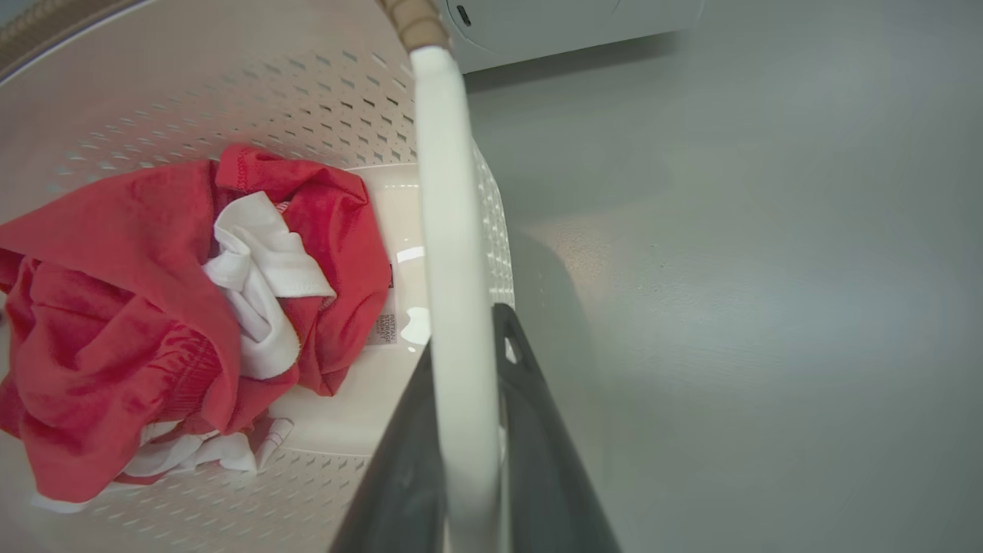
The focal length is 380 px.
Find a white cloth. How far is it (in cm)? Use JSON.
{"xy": [261, 269], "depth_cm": 19.6}
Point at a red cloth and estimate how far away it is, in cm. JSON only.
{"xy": [124, 327], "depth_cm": 16.7}
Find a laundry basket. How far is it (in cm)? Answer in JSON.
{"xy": [144, 83], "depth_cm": 16.1}
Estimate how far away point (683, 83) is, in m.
0.26
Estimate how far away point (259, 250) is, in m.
0.20
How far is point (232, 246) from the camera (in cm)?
18.9
